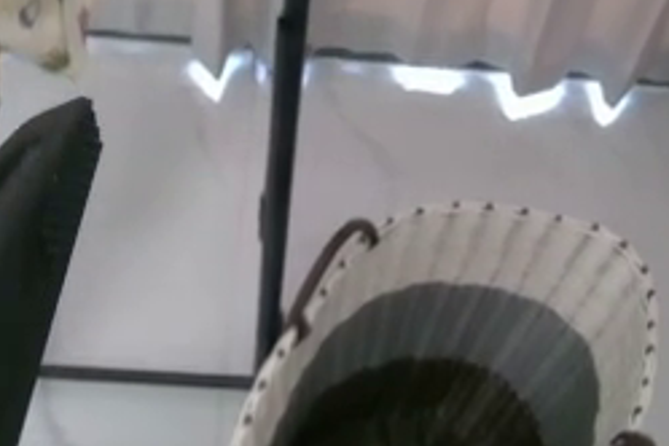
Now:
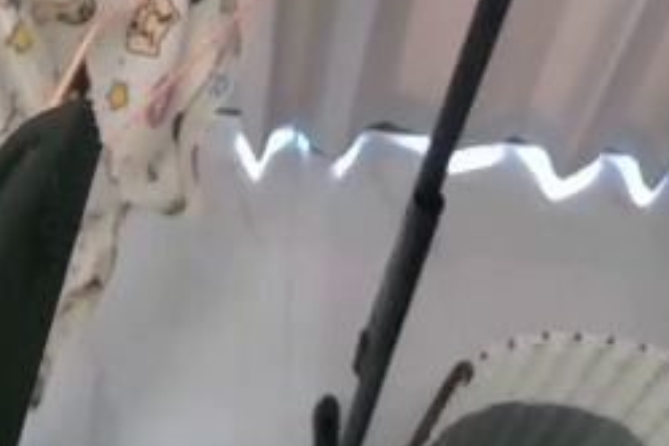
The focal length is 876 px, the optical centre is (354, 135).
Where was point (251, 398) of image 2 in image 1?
[196, 307]
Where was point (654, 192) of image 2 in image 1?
[615, 110]
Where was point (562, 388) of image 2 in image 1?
[483, 266]
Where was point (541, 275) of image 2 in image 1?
[498, 192]
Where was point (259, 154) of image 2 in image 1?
[216, 80]
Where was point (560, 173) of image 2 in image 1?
[519, 93]
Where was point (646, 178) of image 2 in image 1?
[608, 98]
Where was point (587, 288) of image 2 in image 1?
[545, 205]
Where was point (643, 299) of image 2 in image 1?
[603, 215]
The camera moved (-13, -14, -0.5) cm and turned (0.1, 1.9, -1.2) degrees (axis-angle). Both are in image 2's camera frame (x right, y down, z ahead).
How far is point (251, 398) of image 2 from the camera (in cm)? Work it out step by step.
In image 1: (196, 307)
Lens distortion: small
Corrected for the turn = (196, 307) rotated by (-0.1, -1.9, 1.2) degrees = (162, 306)
Parallax in y = 306 - 398 = -92 px
Pixels from centre = 306 - 135 = 171 px
Depth = (focal length * move down - pixels from centre * move ahead) / parallax = (876 * (-14) - 171 * (-0.5)) / (-92) = (-12264 - (-85.5)) / (-92) = -12178.5 / (-92) = 132.4 cm
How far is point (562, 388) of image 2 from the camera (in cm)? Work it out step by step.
In image 1: (483, 266)
Lens distortion: small
Corrected for the turn = (483, 266) rotated by (-0.1, -1.9, 1.2) degrees = (451, 269)
Parallax in y = 269 - 388 = -119 px
Pixels from centre = 269 - 135 = 134 px
Depth = (focal length * move down - pixels from centre * move ahead) / parallax = (876 * (-14) - 134 * (-0.5)) / (-119) = (-12264 - (-67)) / (-119) = -12197 / (-119) = 102.5 cm
